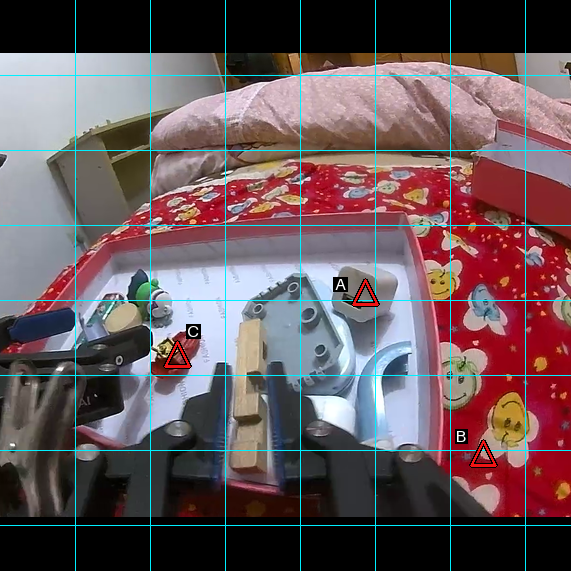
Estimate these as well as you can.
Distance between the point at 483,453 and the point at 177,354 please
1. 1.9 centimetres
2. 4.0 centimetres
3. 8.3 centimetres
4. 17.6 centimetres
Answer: 4
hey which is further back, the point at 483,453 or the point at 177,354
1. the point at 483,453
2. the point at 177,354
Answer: 2
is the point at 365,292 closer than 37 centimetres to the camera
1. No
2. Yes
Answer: 2
